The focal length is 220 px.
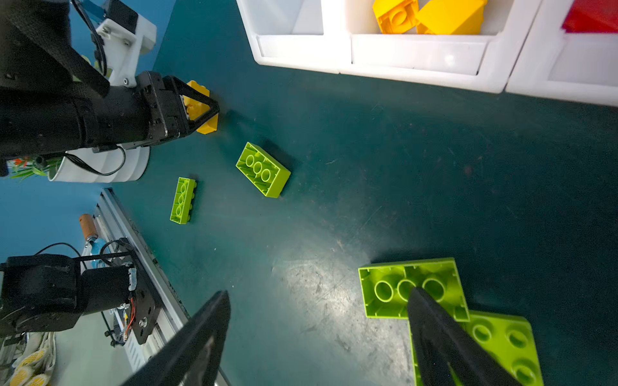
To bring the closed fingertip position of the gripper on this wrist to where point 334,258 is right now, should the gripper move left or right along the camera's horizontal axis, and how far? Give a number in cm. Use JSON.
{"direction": "right", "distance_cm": 2.4}

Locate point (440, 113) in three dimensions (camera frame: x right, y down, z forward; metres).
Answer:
(0.104, -0.048, 0.174)

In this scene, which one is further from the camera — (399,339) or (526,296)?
(399,339)

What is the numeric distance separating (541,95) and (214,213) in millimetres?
336

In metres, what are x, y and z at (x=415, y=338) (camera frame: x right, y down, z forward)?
(0.042, 0.061, 0.087)

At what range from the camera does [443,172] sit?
0.166 m

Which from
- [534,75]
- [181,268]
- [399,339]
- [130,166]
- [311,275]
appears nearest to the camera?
[534,75]

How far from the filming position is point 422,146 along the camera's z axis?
17.6cm

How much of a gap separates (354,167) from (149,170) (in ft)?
1.438

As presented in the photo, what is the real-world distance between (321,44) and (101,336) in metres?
0.628

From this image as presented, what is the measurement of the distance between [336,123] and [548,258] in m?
0.177

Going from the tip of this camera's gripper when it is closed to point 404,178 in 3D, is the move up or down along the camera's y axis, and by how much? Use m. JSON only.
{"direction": "up", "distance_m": 0.050}

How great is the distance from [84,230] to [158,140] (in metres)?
0.479

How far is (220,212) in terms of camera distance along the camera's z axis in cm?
29.8

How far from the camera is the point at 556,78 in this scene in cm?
11.4

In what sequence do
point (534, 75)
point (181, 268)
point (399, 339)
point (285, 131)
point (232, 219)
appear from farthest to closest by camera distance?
point (181, 268) → point (232, 219) → point (285, 131) → point (399, 339) → point (534, 75)

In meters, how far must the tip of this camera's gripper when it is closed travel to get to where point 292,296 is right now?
0.137

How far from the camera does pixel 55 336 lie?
1.863 feet

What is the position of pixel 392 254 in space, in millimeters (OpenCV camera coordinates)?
(67, 58, 175)

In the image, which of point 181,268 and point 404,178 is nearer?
point 404,178

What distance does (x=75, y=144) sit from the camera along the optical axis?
0.194 m

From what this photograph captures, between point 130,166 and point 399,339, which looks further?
point 130,166

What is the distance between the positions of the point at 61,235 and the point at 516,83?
34.01 inches

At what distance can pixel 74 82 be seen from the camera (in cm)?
17.9

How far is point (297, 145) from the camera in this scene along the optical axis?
9.66 inches

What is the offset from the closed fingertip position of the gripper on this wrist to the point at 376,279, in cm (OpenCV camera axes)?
(5.0, 2.0, 6.7)

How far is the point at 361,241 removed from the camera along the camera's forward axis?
0.190 metres
